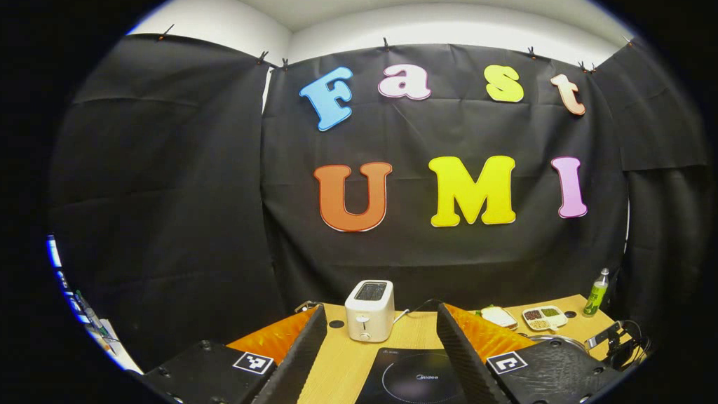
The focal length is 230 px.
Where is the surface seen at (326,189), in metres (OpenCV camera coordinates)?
(-0.128, -0.054, 0.864)

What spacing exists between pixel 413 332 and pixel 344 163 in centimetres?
71.9

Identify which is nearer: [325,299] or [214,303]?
[214,303]

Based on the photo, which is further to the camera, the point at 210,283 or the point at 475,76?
the point at 475,76

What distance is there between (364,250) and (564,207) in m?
0.822

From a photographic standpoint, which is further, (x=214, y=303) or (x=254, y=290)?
(x=254, y=290)

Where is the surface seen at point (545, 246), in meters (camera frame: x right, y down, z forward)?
(0.709, 0.189, 0.621)

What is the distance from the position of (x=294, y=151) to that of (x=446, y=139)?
62.4 cm

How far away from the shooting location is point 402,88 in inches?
31.99

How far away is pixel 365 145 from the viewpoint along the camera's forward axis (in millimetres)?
841

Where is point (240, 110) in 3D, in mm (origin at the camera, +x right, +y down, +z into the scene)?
(-536, -455, 811)

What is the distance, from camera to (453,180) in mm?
753

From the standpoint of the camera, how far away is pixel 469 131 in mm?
737

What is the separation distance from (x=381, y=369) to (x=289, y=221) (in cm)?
71.5

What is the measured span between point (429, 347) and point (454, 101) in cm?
97.4

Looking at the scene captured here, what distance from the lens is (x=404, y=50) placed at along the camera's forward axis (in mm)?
804

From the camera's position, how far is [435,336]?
0.513 meters

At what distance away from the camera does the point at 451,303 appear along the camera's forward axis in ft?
2.385

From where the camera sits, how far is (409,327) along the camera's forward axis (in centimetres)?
58.0

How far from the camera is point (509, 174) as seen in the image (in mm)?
691

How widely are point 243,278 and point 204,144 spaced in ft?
1.989
